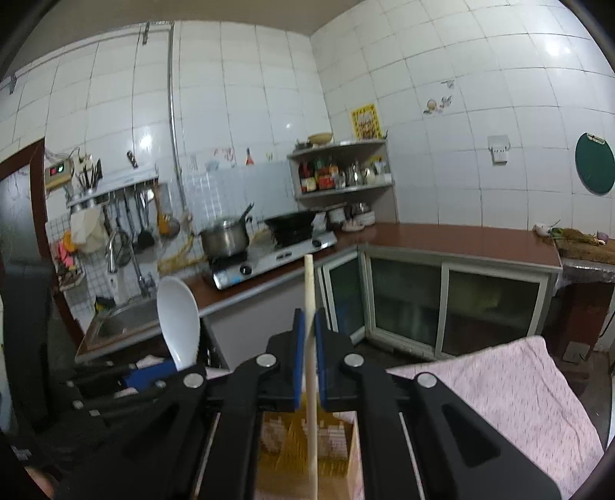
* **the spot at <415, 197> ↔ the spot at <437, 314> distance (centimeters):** 87.1
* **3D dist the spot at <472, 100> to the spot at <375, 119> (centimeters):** 79.1
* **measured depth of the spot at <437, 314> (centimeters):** 107.4
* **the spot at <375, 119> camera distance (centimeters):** 157.0
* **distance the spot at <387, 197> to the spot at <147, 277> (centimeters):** 172.3
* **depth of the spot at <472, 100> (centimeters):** 95.9
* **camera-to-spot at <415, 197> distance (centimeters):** 155.3
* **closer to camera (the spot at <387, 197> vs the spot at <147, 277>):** spot at <147, 277>
